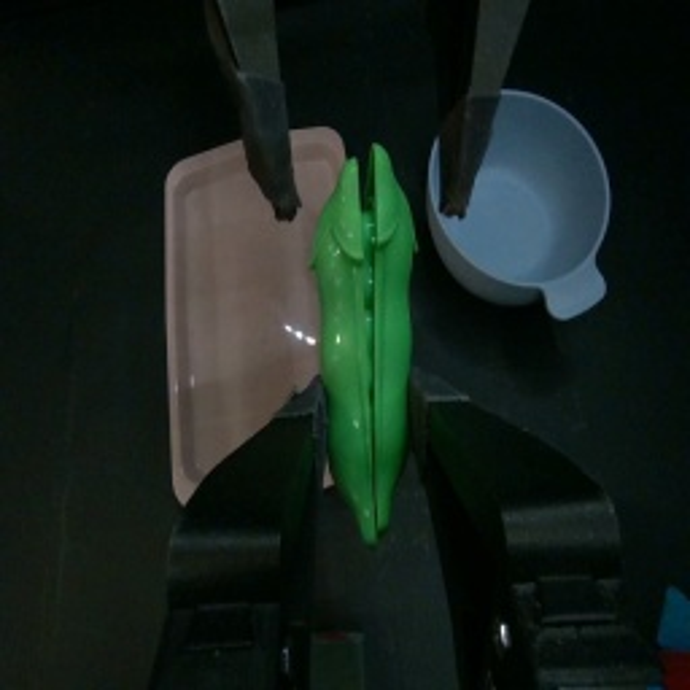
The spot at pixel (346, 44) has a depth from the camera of 40.5 cm.
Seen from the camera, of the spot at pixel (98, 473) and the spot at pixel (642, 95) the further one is the spot at pixel (642, 95).
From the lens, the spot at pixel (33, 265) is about 33.6 cm away.
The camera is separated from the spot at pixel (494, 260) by 31.2 cm.
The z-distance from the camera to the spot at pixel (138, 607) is 25.6 cm.
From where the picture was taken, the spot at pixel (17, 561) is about 26.6 cm away.
